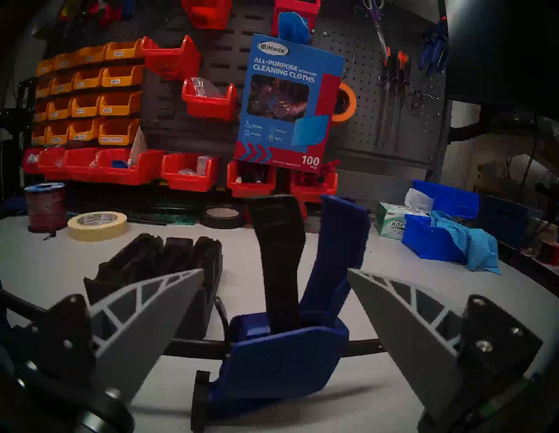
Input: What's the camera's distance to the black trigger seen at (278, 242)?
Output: 9.5 cm.
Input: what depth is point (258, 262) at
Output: 36.0 cm.
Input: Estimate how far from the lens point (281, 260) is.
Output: 9.8 cm.
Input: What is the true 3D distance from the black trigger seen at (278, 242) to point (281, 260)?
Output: 0.9 cm.
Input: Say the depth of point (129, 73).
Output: 50.3 cm.
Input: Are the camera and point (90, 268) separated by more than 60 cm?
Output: No.
